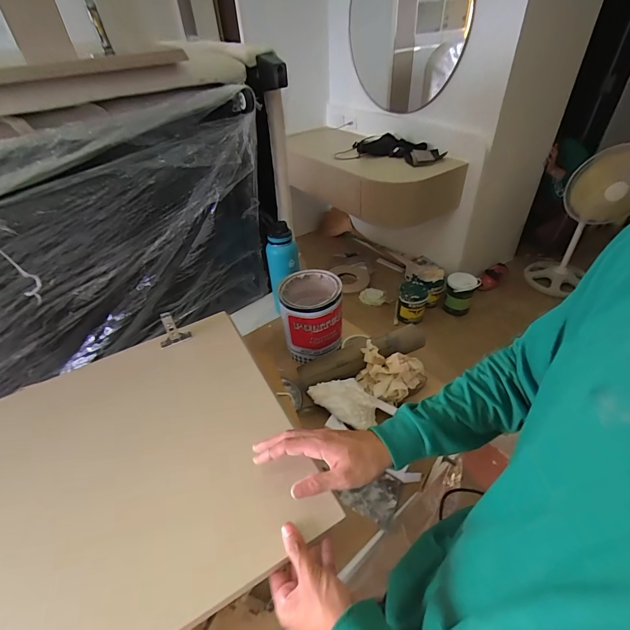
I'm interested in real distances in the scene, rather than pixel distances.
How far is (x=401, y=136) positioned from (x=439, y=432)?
8.312ft

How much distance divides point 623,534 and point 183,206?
0.886m

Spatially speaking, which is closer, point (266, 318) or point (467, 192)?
point (266, 318)

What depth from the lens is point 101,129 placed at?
27.31 inches

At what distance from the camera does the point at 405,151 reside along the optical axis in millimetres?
2188

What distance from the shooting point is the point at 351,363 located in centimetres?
82.7

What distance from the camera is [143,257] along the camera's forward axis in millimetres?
831

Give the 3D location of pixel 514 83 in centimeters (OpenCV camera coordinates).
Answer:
(104.6, -121.7, 182.6)

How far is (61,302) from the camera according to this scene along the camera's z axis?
2.544 ft

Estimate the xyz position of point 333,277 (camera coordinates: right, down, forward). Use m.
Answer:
(0.047, -0.098, 0.907)

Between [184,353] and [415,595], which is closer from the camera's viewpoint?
[415,595]

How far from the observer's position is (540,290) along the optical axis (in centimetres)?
244.8

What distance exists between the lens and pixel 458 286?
7.282 ft

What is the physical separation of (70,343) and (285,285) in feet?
1.853

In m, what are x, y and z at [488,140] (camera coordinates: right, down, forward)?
(0.992, -0.998, 1.984)

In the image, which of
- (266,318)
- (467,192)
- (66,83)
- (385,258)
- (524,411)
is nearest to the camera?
(524,411)

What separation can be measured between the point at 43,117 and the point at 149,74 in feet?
0.677

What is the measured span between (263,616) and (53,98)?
3.055ft

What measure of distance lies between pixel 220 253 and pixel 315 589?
0.799 meters

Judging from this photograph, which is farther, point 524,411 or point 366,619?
point 524,411

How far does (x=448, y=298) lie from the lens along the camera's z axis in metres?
2.292

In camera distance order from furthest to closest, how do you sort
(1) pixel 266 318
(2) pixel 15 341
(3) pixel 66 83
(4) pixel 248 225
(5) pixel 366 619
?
1. (1) pixel 266 318
2. (4) pixel 248 225
3. (2) pixel 15 341
4. (3) pixel 66 83
5. (5) pixel 366 619

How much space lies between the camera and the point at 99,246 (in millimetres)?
763
